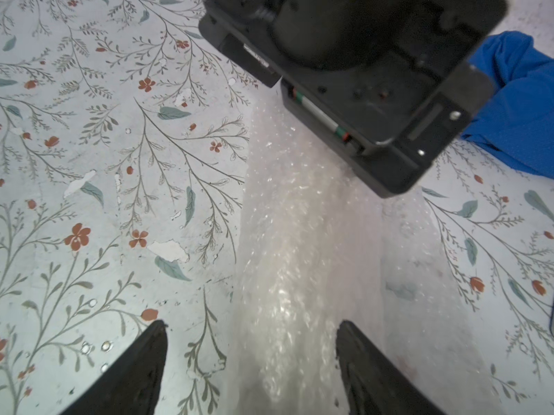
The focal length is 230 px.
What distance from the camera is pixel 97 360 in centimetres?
14.1

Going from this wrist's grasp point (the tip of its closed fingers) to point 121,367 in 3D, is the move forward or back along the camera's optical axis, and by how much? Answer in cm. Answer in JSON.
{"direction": "back", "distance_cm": 3.0}

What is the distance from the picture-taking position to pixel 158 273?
16.8 cm

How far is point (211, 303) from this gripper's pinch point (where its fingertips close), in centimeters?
8.3

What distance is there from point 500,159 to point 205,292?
324 millimetres

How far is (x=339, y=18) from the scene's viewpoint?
0.075 meters

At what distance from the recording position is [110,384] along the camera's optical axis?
6.0 cm

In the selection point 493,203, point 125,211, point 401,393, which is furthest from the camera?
point 493,203

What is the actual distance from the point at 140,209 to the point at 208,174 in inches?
2.55

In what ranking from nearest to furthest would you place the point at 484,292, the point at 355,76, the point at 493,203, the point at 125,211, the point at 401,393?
1. the point at 401,393
2. the point at 355,76
3. the point at 125,211
4. the point at 484,292
5. the point at 493,203

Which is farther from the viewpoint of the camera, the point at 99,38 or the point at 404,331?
the point at 99,38

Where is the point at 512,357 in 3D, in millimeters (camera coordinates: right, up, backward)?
(169, -102, -191)

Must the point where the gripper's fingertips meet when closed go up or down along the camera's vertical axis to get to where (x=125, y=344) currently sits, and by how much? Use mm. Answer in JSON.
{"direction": "down", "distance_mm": 37}

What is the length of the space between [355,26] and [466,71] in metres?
0.071

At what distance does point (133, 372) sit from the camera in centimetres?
6.7

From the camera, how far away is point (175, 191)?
7.73 inches

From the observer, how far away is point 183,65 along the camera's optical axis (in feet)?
0.850

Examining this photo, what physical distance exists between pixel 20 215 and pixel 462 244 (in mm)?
372

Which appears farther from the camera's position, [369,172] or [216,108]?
[216,108]

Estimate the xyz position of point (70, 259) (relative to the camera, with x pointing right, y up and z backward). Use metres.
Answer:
(-0.157, -0.037, -0.160)

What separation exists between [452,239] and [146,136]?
0.294 m

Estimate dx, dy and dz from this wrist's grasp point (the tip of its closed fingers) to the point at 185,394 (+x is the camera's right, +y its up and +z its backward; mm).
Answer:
(-49, -62, -48)

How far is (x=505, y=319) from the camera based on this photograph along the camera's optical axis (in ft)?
0.663

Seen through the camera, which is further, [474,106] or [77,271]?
[77,271]

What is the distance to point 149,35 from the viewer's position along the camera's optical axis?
0.270 meters

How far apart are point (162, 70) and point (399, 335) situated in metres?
0.329

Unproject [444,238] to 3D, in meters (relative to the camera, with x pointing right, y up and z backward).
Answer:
(0.145, -0.025, -0.223)
